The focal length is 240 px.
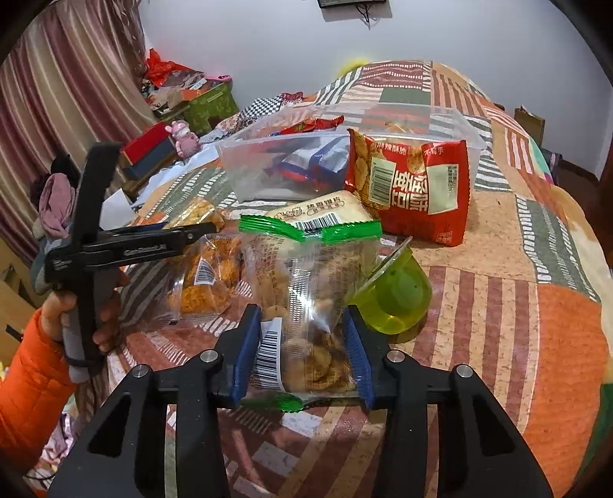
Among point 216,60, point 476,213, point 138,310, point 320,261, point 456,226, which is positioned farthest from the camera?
point 216,60

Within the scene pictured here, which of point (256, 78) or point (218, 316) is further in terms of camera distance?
point (256, 78)

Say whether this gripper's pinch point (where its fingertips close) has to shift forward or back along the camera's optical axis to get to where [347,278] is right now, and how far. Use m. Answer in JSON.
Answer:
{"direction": "back", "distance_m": 0.023}

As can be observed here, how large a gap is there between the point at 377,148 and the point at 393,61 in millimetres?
632

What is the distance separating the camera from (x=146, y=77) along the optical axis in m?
1.257

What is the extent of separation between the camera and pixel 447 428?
0.159ft

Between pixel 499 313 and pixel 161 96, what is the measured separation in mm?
2107

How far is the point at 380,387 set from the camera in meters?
0.064

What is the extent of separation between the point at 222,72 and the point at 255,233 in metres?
1.993

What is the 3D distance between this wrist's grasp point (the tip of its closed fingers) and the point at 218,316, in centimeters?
7.2

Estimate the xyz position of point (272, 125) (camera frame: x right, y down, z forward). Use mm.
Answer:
(-38, -180, 295)

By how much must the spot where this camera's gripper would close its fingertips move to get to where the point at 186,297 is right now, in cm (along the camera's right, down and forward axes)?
(-8.8, -0.3, 3.7)

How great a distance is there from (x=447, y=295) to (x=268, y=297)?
0.377ft

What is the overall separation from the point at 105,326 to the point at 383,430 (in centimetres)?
22.8

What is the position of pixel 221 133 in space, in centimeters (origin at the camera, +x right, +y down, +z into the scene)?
(-38.4, -59.3, 101.1)

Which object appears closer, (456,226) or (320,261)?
(320,261)

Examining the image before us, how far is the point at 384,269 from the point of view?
0.365 feet

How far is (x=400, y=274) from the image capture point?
113mm

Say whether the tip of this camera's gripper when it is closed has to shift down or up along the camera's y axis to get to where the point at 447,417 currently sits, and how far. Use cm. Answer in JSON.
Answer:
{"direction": "down", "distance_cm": 1.7}

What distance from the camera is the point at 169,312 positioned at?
179 millimetres

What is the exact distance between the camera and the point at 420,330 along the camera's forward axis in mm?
123

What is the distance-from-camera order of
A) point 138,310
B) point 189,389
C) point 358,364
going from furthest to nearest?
1. point 138,310
2. point 358,364
3. point 189,389

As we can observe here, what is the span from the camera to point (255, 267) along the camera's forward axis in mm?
118

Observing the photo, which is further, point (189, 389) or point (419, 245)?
point (419, 245)

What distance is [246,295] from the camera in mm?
170

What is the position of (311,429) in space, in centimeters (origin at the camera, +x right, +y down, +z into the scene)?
(0.6, 8.7, 9.4)

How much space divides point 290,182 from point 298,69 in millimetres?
1572
